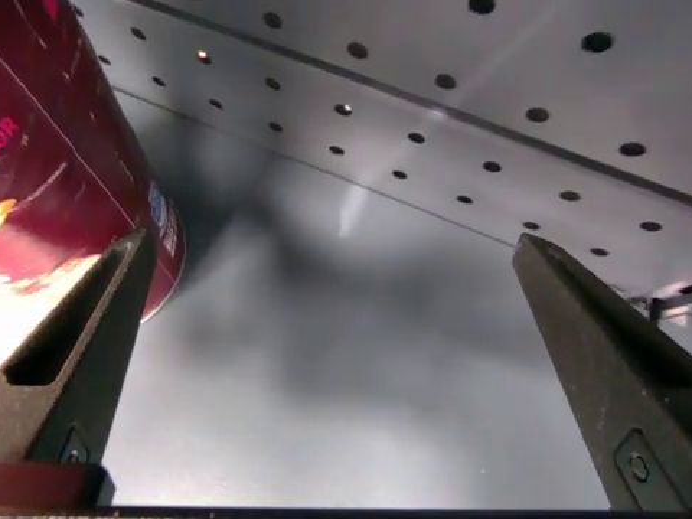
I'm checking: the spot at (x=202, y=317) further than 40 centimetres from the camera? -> No.
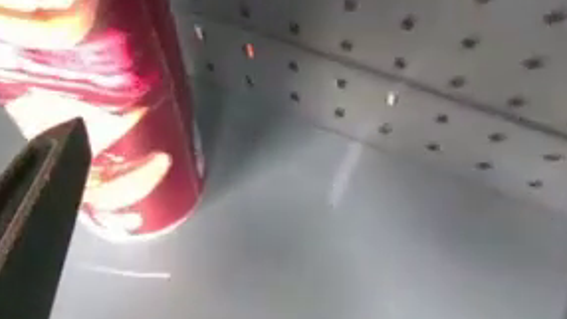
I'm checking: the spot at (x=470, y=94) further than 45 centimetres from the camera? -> No.
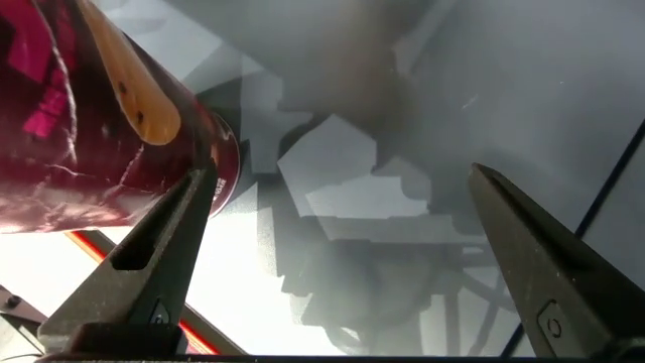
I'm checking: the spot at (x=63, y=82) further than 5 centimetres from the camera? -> Yes.
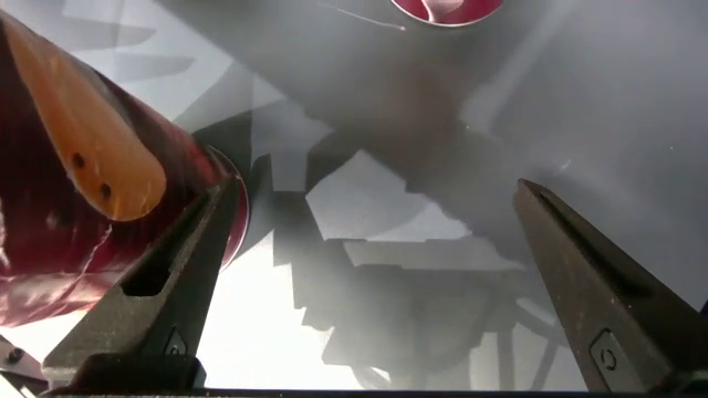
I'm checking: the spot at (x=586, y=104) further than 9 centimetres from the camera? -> Yes.
